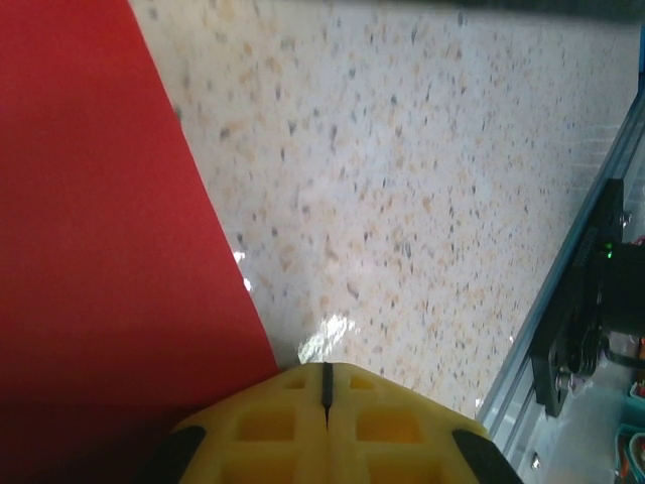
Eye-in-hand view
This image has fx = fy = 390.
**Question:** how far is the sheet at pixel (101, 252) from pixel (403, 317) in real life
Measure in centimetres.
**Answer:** 8.9

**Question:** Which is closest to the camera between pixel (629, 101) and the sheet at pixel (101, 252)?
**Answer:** sheet at pixel (101, 252)

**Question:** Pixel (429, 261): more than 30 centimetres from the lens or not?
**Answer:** No.

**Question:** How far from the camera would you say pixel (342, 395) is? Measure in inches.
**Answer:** 2.9

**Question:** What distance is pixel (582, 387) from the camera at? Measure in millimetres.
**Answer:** 323

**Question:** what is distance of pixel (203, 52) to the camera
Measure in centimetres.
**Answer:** 6.8

